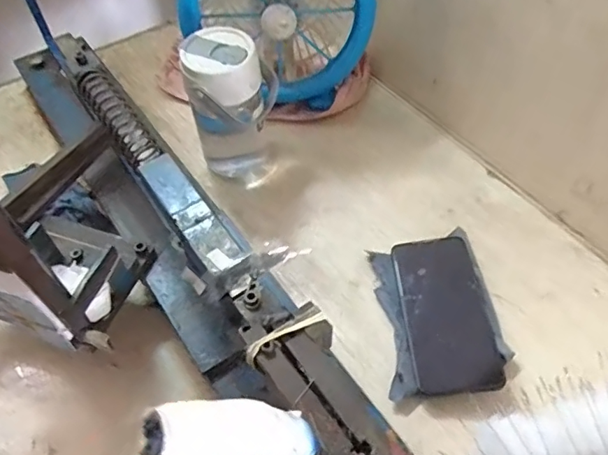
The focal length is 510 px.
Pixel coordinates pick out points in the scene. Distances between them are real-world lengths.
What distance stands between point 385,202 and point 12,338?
416 mm

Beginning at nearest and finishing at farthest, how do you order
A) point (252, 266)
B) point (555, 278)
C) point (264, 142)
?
point (252, 266), point (555, 278), point (264, 142)

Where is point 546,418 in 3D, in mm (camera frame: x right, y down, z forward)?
(182, 143, 379)

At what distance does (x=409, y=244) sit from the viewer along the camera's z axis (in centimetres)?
53.4

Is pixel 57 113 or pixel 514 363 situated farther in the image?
pixel 57 113

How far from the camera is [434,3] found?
59.5 centimetres

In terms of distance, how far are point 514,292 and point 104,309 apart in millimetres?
394

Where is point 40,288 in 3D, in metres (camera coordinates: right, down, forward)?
(-0.185, 0.043, 0.356)

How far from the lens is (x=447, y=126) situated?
2.178ft

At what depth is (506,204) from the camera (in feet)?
1.944

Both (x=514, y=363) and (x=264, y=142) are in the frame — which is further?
(x=264, y=142)

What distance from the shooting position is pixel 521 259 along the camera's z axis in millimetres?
542

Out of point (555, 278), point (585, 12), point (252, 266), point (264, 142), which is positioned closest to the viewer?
point (252, 266)

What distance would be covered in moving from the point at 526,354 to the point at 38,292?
16.62 inches

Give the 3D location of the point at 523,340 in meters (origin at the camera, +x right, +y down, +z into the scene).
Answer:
(0.211, 0.108, 0.486)

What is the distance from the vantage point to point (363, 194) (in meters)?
0.587

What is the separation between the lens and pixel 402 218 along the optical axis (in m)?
0.559

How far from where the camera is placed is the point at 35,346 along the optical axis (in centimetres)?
51.8

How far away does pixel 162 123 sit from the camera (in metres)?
0.672

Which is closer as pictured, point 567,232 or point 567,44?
point 567,44

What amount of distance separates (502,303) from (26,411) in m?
0.462

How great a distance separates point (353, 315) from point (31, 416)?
0.309 meters

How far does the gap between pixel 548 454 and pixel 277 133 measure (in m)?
0.471
